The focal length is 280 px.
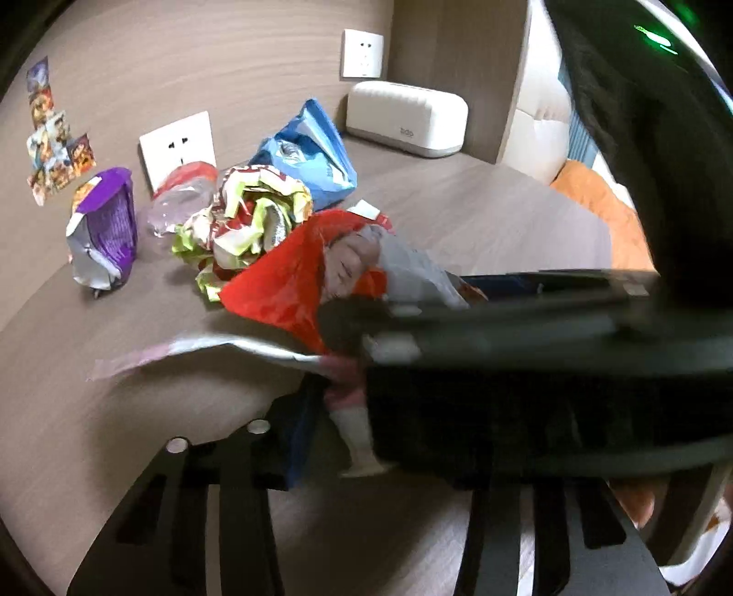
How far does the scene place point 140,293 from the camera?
157 millimetres

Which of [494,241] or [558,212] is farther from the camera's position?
[558,212]

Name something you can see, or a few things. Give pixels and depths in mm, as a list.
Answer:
- wooden tabletop (481, 216): 245 mm
- white rounded box (408, 119): 310 mm

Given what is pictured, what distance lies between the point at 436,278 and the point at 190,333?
0.136 meters

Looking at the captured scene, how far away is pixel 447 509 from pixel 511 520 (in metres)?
0.066

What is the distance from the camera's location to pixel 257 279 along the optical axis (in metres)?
0.116

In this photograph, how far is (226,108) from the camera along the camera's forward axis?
9.51 inches

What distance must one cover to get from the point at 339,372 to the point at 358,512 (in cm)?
6.0

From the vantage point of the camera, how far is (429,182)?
0.934ft

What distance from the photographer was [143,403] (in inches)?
4.26

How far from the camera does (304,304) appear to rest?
0.380 feet

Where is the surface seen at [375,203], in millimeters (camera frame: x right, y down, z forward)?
(8, -92, 242)

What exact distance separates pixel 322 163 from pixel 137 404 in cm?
19.5

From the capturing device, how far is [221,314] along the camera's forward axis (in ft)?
0.493

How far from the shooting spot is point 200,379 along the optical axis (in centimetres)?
12.3

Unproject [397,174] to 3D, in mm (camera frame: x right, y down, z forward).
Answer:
(35, -148, 292)

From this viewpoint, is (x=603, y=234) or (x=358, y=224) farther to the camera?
(x=603, y=234)

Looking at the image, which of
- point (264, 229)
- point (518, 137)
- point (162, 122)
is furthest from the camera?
point (518, 137)
